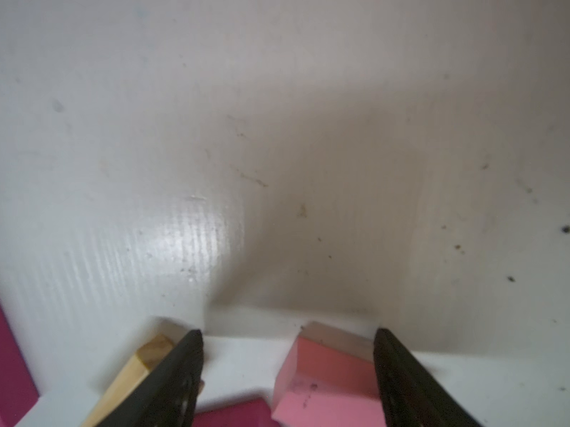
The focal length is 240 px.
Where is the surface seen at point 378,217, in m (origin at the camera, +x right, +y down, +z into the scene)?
(0.035, 0.001, 0.091)

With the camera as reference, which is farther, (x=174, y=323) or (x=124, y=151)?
(x=174, y=323)

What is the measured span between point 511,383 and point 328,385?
0.100 metres

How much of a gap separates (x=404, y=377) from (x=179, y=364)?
71 mm

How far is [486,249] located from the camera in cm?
9.4

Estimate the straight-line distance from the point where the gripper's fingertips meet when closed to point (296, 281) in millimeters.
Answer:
24

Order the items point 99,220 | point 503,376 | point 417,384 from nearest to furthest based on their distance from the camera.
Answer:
1. point 417,384
2. point 99,220
3. point 503,376

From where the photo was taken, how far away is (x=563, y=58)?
7.3cm

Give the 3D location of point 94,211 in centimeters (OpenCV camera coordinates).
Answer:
(-7.1, -0.1, 8.9)

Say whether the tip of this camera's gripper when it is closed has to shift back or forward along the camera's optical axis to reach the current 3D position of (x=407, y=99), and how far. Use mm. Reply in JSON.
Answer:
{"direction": "back", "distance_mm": 20}

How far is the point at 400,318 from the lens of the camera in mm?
109

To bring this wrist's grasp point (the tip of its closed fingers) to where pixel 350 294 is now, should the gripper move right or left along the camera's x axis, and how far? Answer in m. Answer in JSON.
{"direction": "right", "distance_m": 0.028}

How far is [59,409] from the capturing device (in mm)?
126

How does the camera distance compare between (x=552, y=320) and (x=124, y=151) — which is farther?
(x=552, y=320)

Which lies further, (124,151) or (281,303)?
(281,303)

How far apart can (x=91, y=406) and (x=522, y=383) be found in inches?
8.53

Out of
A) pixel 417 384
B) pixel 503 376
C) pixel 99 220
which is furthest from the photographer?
pixel 503 376

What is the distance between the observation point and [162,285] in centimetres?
10.2

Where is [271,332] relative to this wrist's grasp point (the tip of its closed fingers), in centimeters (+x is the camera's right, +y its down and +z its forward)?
(-0.6, 0.3, 1.7)

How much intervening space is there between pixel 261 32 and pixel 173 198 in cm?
5.9

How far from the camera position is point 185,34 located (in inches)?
2.80

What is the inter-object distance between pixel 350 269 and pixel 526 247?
6.7 cm

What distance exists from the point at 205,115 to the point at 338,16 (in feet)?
0.160

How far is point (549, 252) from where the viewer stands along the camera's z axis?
0.305 ft

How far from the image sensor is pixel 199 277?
102 mm

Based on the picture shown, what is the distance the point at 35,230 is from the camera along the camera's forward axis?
91mm

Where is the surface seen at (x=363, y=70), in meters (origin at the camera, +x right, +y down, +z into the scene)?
(0.024, -0.041, 0.074)
